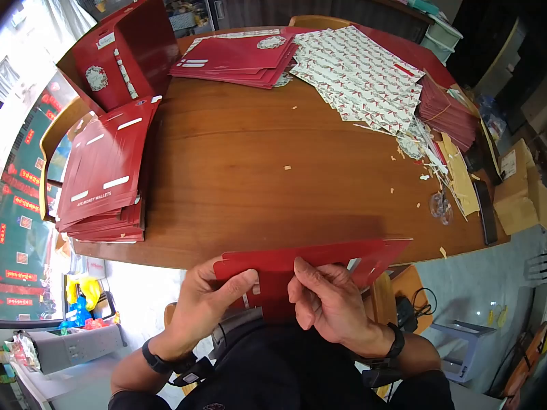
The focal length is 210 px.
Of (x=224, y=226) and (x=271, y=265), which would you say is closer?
(x=271, y=265)

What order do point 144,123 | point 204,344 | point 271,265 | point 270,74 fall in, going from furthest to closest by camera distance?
point 204,344 > point 270,74 > point 144,123 > point 271,265

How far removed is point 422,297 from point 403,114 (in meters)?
0.578

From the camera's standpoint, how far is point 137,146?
0.282m

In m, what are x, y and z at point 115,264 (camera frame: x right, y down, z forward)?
(-1.005, 0.374, 1.021)

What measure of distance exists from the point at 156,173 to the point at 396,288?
724mm

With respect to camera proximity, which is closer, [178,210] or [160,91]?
[178,210]

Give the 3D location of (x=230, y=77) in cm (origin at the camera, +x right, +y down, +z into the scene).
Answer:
(-8.5, -26.7, 37.2)

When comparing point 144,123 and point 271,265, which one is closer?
point 271,265

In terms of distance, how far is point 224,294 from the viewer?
0.687 ft

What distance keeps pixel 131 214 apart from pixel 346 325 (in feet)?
1.088

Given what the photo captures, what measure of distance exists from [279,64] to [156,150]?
30.0 cm

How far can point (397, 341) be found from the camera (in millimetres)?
214

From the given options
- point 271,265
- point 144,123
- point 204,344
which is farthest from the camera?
point 204,344

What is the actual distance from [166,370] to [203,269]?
176mm

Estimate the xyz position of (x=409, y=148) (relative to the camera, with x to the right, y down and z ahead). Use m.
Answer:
(0.281, -0.119, 0.355)

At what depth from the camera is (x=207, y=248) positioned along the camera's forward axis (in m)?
0.298

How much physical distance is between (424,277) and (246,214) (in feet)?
3.860

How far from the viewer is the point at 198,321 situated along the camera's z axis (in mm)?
193

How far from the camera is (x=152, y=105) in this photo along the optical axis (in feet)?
1.064

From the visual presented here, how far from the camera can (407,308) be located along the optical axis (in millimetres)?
519

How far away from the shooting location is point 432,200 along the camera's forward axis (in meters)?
0.315

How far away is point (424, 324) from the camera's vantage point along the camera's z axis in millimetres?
487
